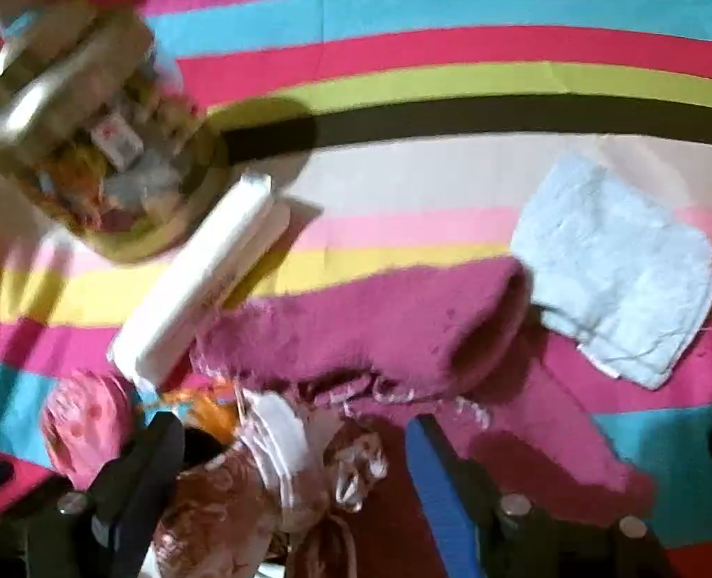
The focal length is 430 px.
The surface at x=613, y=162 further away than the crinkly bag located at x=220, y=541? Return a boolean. True
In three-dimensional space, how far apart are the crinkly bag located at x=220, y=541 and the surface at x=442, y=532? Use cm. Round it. 6 cm
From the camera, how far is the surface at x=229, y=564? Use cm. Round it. 9 cm
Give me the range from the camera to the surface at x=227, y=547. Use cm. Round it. 9 cm
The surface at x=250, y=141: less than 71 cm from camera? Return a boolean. True
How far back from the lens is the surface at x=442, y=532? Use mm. 82 mm
